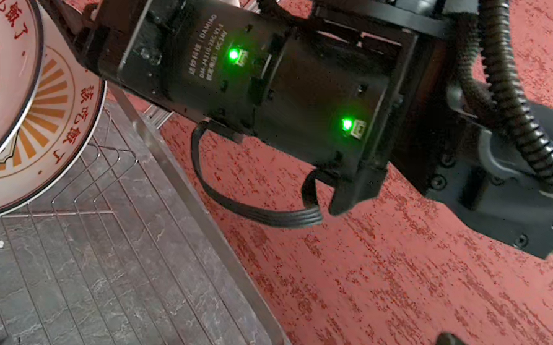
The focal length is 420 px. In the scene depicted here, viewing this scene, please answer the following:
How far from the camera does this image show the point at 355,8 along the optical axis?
0.16 metres

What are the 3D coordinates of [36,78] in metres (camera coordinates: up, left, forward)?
(0.053, 0.145, 0.232)

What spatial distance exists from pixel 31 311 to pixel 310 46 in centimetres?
30.7

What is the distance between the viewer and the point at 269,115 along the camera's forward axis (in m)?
0.18

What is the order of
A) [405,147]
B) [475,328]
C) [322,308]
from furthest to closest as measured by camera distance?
[322,308], [475,328], [405,147]

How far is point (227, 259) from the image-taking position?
44.0cm

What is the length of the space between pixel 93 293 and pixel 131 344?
0.190 ft

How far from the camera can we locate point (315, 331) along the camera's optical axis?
785 millimetres

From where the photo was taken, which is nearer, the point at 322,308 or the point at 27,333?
the point at 27,333

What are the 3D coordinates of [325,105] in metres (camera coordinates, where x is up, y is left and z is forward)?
(0.026, -0.019, 0.172)

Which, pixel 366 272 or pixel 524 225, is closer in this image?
pixel 524 225

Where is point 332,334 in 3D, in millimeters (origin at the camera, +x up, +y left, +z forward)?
(-257, -88, 776)

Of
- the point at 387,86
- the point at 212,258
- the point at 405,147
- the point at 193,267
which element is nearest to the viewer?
the point at 387,86

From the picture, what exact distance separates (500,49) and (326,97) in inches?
2.42

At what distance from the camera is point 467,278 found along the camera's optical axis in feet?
2.38

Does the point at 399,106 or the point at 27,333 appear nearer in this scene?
the point at 399,106

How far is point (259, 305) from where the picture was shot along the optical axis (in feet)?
1.41

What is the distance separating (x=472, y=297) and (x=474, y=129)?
0.62 meters

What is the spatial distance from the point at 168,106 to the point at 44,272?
24.9cm

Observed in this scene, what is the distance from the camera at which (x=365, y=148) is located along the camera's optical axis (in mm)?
171

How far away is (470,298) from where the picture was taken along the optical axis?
0.72m

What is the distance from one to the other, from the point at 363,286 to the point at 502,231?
0.60 meters

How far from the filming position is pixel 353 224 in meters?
0.78
